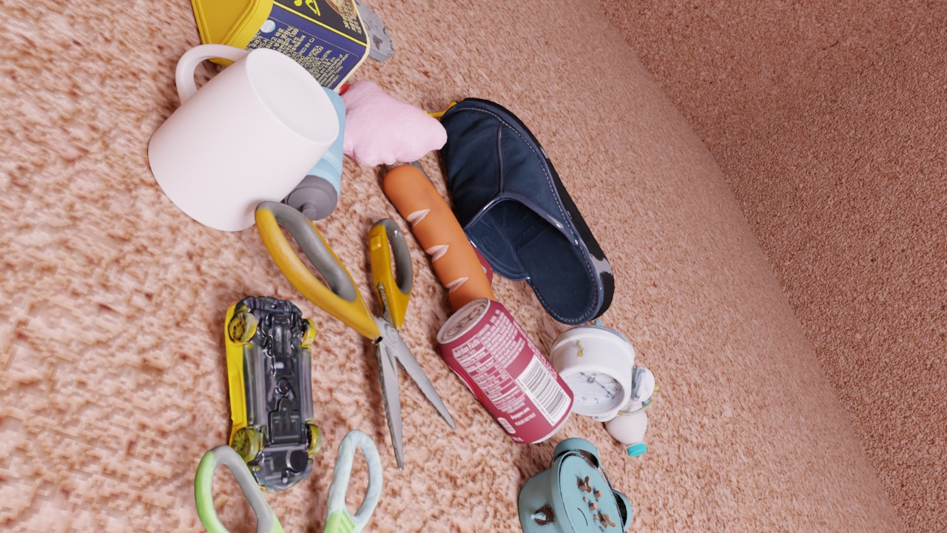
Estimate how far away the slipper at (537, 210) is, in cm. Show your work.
Edge pixels: (453, 103), (581, 324)
Real span parallel to the image plane ≈ 24.7 cm
Span in the image = √((581 - 453)² + (324 - 103)²) = 255 px
Focal length ≈ 680 px
Distance = focal length × real span / span in the image = 680 × 24.7 / 255 = 65.9 cm
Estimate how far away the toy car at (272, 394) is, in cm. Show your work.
Edge pixels: (270, 296), (277, 491)
Real span parallel to the image plane ≈ 10.5 cm
Span in the image = √((277 - 270)² + (491 - 296)²) = 195 px
Distance = focal length × real span / span in the image = 680 × 10.5 / 195 = 36.6 cm
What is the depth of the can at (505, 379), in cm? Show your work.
Edge pixels: (455, 311), (556, 432)
Real span parallel to the image plane ≈ 12.6 cm
Span in the image = √((556 - 455)² + (432 - 311)²) = 158 px
Distance = focal length × real span / span in the image = 680 × 12.6 / 158 = 54.2 cm
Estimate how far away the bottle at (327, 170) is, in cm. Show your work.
Edge pixels: (343, 103), (305, 216)
Real span parallel to the image plane ≈ 8.9 cm
Span in the image = √((343 - 305)² + (216 - 103)²) = 119 px
Distance = focal length × real span / span in the image = 680 × 8.9 / 119 = 50.9 cm
